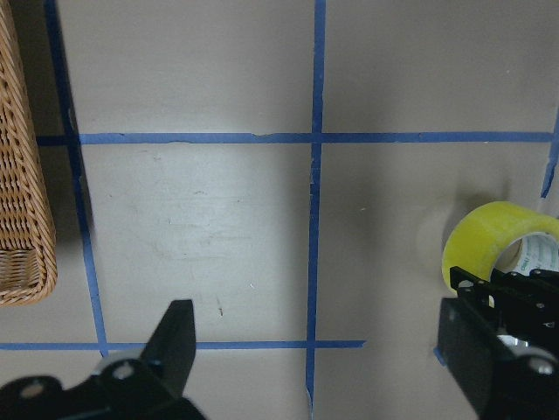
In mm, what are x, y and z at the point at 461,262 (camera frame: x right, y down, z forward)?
(162, 50, 377)

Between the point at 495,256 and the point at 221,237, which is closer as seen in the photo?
the point at 495,256

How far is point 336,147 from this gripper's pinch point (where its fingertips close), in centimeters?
26.1

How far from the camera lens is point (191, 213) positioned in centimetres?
41.7

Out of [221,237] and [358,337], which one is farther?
[358,337]

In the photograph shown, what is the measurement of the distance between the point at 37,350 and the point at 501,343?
50.8 cm

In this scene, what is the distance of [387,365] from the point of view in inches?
18.95

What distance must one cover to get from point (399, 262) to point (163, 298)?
0.259 metres

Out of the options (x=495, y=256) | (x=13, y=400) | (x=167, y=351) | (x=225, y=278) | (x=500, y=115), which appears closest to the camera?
(x=13, y=400)

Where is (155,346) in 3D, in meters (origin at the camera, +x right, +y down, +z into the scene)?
(-0.036, 0.038, 0.112)

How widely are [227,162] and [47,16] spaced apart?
20.0 cm

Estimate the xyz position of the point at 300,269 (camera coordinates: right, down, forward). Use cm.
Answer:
(1.5, 6.5, 43.9)

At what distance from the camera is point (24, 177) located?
34.6 cm

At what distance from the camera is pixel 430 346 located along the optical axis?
47.4 centimetres

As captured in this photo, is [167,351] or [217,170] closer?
[167,351]

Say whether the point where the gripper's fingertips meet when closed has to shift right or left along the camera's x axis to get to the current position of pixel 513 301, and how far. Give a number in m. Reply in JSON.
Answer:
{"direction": "right", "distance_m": 0.155}

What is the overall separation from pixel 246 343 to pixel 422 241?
226mm

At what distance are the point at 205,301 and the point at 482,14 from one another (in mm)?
391

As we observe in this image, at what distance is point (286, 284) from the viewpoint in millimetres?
445

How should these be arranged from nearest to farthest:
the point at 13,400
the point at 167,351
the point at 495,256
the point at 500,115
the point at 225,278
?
1. the point at 13,400
2. the point at 167,351
3. the point at 495,256
4. the point at 500,115
5. the point at 225,278

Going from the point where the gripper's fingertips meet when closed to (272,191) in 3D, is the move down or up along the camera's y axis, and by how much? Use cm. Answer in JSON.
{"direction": "up", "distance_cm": 5.6}

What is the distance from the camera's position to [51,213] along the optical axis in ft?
1.246

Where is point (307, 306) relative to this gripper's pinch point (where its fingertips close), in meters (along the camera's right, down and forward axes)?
(0.012, 0.070, 0.295)

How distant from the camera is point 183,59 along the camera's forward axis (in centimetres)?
37.0

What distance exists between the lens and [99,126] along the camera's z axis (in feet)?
1.270

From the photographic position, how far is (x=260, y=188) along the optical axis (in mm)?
410

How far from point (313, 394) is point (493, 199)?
30.4 cm
